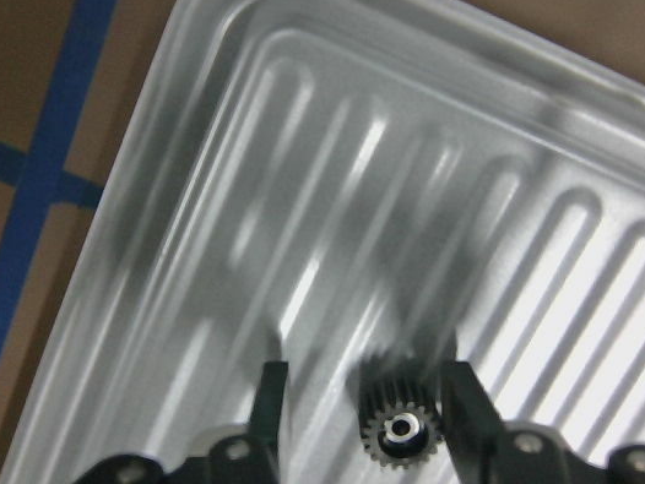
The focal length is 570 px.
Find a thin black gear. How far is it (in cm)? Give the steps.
Location: (397, 413)
Edges: (361, 426), (438, 419)
Span in the image = √((438 - 361)² + (426 - 419)²) = 77 px
Physical span ≈ 2.0 cm
Distance from the camera = focal length · physical span / span in the image = 570 · 2.0 / 77 = 14.8 cm
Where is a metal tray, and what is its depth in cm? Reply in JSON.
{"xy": [362, 170], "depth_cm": 14.6}
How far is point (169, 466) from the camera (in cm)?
16.5
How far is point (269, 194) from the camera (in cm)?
14.8
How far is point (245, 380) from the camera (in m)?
0.159
